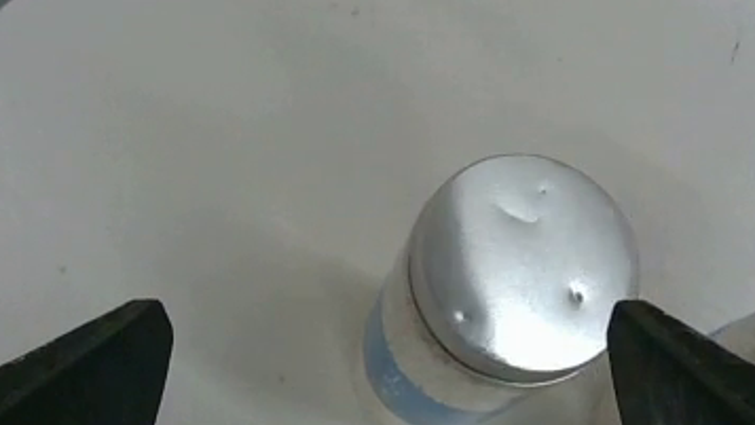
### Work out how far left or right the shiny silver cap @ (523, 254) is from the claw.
right 3.2 cm

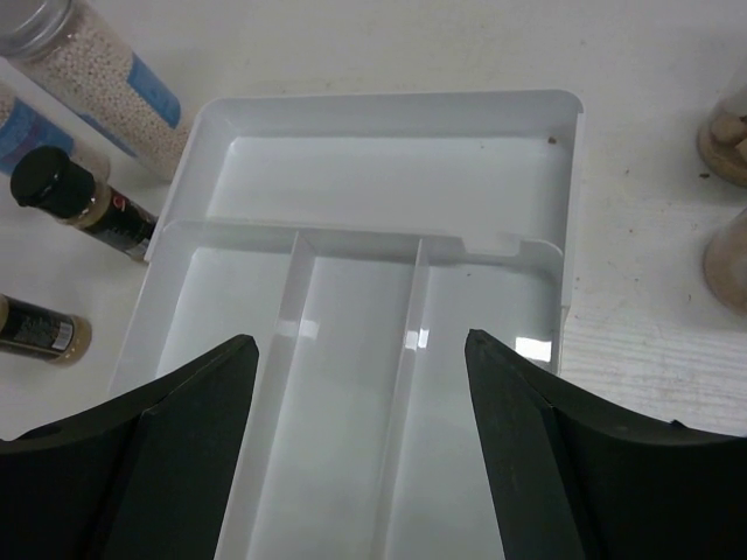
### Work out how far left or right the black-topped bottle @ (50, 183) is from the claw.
left 18.5 cm

